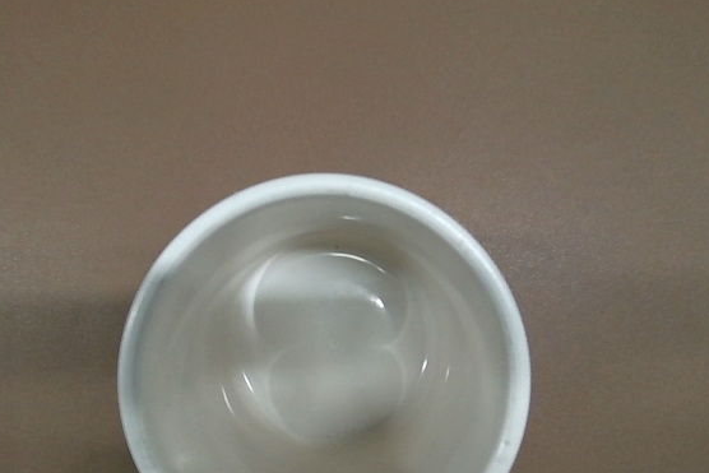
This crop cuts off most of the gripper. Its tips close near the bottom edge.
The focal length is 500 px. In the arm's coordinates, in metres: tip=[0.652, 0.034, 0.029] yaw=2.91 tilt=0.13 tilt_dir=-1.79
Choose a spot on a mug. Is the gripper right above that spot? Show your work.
Mug: pixel (321, 381)
Going straight down, the gripper lands at: (317, 472)
Offset right in the image ≈ 0.001 m
Offset up in the image ≈ 0.027 m
Image right, in the arm's axes = (cos(yaw), sin(yaw)) = (cos(2.91), sin(2.91)) = (-0.973, 0.230)
Image up, in the arm's axes = (-sin(yaw), cos(yaw)) = (-0.230, -0.973)
Move = offset right × image right + offset up × image up = 0.001 × (-0.973, 0.230) + 0.027 × (-0.230, -0.973) = (-0.007, -0.026) m
New position = tip + move = (0.652, 0.034) + (-0.007, -0.026) = (0.645, 0.008) m
Length of the move = √((-0.007)² + (-0.026)²) = 0.027 m
Lined up (within 0.02 m)? 0.027 ≥ 0.02, so no
